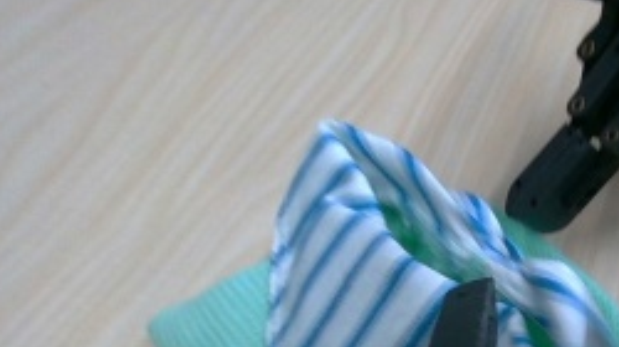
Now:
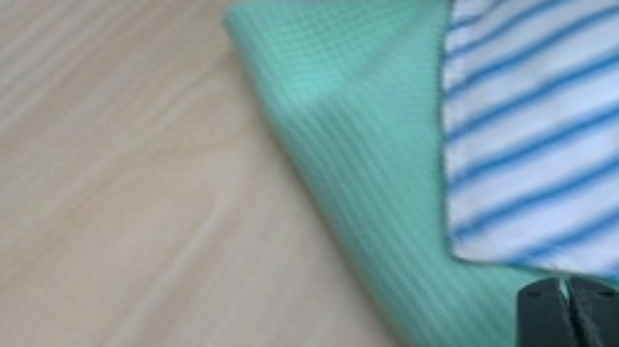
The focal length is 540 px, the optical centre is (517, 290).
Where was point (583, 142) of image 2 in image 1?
out of view
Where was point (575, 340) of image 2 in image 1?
on the gripper
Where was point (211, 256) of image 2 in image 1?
out of view
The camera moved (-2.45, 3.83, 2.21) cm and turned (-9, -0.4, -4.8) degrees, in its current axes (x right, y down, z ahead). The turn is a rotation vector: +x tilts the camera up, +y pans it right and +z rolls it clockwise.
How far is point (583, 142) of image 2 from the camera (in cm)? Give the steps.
Match in image 1: out of view, so can't triangulate
Estimated depth ≈ 16.7 cm
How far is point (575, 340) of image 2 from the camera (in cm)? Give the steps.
Match in image 1: it moves with the camera, so can't triangulate
Estimated depth ≈ 8.8 cm
